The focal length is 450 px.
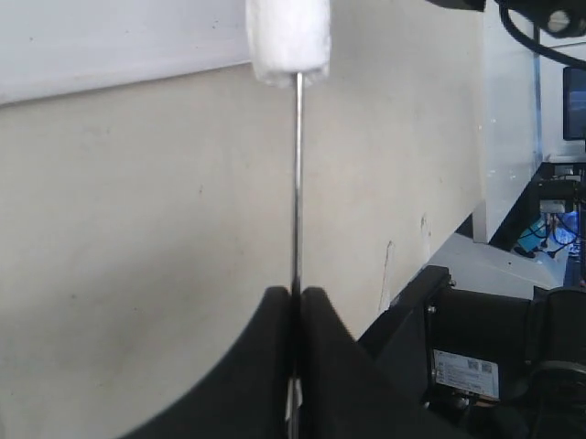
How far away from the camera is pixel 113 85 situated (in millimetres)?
184

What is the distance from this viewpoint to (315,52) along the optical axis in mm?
103

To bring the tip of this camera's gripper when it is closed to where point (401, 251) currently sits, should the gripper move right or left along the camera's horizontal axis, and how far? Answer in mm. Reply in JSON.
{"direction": "right", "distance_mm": 112}

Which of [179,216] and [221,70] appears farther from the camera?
[221,70]

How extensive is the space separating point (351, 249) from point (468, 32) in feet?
1.622

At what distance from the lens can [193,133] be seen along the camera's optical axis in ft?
0.733

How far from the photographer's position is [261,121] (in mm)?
269

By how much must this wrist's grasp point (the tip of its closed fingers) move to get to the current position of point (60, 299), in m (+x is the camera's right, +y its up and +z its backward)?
(-0.087, -0.005, -0.049)

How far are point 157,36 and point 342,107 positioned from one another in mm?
184

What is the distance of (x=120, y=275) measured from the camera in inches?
7.47

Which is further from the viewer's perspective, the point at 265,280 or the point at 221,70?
the point at 265,280

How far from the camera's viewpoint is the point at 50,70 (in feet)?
0.535

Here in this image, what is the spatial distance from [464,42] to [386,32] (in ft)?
1.001

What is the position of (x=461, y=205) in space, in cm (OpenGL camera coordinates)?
(25.4, -0.9, -67.5)

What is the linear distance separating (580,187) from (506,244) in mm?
317

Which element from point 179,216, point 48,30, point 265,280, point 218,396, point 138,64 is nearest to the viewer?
point 218,396

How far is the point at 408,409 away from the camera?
6.6 centimetres

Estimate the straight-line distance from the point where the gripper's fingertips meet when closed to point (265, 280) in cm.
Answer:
15.4

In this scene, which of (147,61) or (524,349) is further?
(524,349)

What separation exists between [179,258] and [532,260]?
1.627m

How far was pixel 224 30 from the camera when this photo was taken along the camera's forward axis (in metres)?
0.240

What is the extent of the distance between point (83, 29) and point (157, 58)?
34 millimetres

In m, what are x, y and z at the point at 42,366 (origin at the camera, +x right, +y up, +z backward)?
(-0.089, -0.060, -0.163)

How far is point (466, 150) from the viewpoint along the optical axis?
0.694m

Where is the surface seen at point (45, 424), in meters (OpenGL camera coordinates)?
(-0.089, -0.082, -0.164)

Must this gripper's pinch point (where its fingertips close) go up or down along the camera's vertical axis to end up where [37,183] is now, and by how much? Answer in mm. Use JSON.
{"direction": "up", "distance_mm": 38}

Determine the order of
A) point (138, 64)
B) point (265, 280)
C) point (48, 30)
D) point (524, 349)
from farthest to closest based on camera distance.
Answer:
1. point (524, 349)
2. point (265, 280)
3. point (138, 64)
4. point (48, 30)
